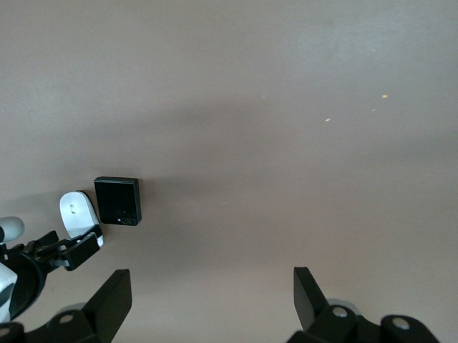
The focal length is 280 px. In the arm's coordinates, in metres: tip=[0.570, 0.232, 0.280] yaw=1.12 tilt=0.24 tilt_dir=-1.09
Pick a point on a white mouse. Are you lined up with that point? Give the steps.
White mouse: at (79, 214)
Where the gripper would land: (248, 155)
Error right in the image ≈ -0.288 m
Error up in the image ≈ -0.105 m
Image right, in the arm's axes = (cos(yaw), sin(yaw)) = (cos(1.12), sin(1.12)) = (0.436, 0.900)
Image up, in the arm's axes = (-sin(yaw), cos(yaw)) = (-0.900, 0.436)
Move = error right · image right + error up · image up = -0.288 · (0.436, 0.900) + (-0.105) · (-0.900, 0.436) = (-0.031, -0.305) m
Target = tip + move = (0.570, 0.232) + (-0.031, -0.305) = (0.539, -0.073) m
Length of the move = √((-0.031)² + (-0.305)²) = 0.307 m
Lined up (within 0.02 m)? 0.307 ≥ 0.02, so no
